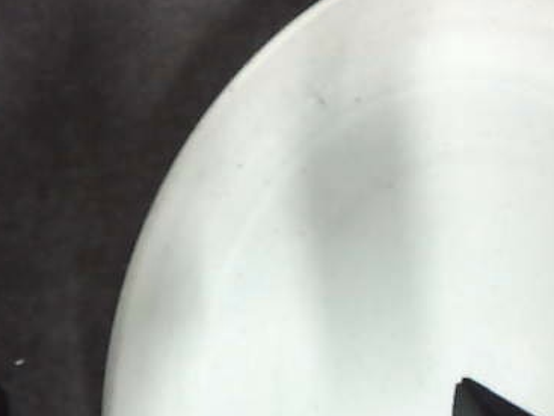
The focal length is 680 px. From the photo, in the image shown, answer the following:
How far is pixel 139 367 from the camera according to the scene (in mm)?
132

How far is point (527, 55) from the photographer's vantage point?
0.178m

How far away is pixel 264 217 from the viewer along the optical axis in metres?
0.157

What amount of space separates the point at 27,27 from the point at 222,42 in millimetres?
43

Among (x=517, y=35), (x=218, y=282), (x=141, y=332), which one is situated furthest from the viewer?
(x=517, y=35)

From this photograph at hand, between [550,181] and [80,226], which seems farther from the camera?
[550,181]

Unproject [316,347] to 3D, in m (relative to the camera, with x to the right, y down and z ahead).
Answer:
(0.009, 0.034, 0.166)

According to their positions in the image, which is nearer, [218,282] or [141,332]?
[141,332]

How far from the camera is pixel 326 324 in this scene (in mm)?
167

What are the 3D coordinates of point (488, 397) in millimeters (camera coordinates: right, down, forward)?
(34, 31, 113)

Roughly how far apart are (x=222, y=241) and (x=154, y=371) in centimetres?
3.2

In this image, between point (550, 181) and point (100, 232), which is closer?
point (100, 232)

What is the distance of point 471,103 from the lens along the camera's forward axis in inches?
7.02

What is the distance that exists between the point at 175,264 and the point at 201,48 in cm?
5.3

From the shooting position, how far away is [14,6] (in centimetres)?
14.4

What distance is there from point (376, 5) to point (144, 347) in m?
0.087

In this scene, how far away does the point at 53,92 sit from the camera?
14.7 cm

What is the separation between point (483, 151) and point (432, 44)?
0.032m

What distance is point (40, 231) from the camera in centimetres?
14.5

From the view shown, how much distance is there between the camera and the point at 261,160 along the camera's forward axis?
6.02 inches

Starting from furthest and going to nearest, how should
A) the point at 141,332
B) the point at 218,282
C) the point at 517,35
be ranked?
the point at 517,35
the point at 218,282
the point at 141,332

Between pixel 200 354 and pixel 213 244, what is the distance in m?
0.025

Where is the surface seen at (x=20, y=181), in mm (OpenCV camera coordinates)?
(-55, -6, 144)
